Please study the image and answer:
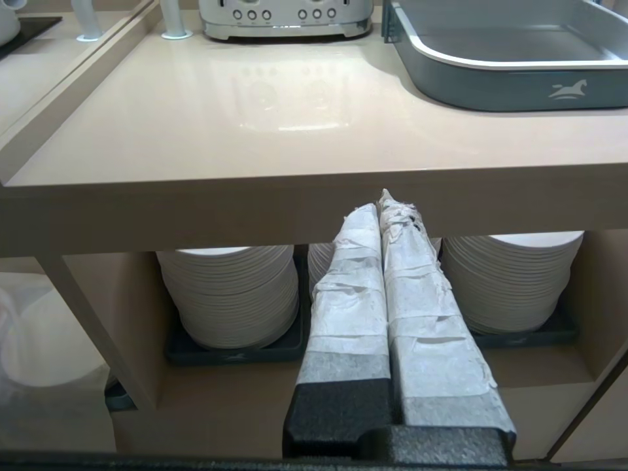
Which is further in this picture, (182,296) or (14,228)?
(182,296)

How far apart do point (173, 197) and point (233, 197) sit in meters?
0.06

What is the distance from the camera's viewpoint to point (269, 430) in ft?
2.62

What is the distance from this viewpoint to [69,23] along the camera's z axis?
0.85 metres

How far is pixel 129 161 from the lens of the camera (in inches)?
17.62

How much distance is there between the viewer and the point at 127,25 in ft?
2.44

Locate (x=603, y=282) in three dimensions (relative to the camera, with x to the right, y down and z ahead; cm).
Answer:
(50.0, 8.1, 68.3)

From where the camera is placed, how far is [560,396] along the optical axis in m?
0.75

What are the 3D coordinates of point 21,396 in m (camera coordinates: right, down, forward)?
(-0.483, 0.268, 0.727)

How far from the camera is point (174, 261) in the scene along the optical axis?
2.167 feet

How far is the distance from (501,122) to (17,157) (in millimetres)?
523

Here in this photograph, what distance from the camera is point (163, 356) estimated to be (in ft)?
2.58

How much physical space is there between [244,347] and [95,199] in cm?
43.3

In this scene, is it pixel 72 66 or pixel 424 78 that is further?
pixel 72 66

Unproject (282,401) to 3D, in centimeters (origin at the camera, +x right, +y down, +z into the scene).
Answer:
(-5.4, 29.3, 74.5)

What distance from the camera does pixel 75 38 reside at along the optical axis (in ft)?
2.56

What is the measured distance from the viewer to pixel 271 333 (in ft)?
2.61

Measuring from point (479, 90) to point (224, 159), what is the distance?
1.013 feet

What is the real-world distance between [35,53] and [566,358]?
107.8cm

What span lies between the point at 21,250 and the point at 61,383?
0.34m

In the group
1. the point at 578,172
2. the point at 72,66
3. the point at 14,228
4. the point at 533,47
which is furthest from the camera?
the point at 533,47

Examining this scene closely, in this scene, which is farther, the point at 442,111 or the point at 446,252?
the point at 446,252

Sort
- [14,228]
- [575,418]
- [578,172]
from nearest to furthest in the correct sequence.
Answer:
1. [578,172]
2. [14,228]
3. [575,418]
